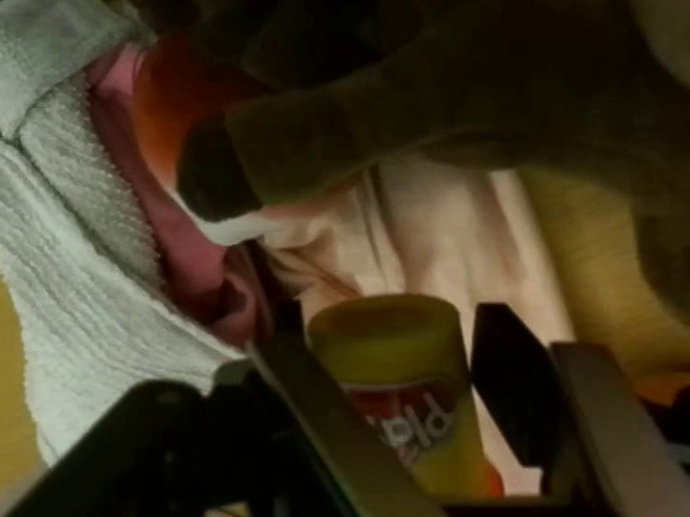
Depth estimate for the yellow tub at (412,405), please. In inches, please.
5.6
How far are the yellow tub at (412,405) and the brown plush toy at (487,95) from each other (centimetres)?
8.1
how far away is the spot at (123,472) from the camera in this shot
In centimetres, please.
9.3
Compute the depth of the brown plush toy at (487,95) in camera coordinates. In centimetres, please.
17.6
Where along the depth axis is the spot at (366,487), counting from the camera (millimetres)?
88
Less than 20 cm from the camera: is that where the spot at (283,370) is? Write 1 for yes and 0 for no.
1
